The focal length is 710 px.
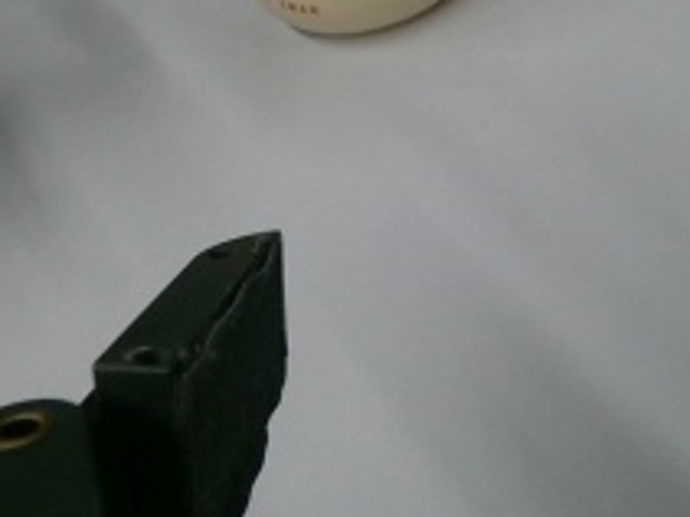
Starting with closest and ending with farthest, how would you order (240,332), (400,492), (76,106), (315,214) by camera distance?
(240,332), (400,492), (315,214), (76,106)

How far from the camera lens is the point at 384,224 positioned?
22.4cm

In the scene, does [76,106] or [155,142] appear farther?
[76,106]

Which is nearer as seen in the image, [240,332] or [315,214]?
[240,332]

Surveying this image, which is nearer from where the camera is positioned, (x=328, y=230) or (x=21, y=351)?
(x=328, y=230)

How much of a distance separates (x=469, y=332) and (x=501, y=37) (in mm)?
117

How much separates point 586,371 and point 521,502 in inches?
1.43

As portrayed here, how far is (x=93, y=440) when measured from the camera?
0.238 ft

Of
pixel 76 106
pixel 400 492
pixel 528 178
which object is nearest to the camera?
pixel 400 492

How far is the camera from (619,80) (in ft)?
0.722

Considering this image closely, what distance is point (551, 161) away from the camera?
21.3 cm

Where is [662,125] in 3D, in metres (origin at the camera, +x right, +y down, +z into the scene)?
(0.097, -0.040, 0.205)

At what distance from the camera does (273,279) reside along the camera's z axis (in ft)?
0.317

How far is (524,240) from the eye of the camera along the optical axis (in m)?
0.203

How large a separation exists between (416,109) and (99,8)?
192mm

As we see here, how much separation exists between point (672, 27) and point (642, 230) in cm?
8.2

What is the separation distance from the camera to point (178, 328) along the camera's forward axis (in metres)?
0.078

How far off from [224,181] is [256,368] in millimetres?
177

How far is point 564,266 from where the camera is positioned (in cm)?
19.3

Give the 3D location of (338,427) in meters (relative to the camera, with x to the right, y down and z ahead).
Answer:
(-0.001, 0.045, 0.194)

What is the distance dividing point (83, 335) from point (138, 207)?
0.166ft

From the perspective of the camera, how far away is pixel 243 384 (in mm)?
86

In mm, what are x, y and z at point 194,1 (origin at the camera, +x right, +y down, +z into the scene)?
(-68, -117, 329)
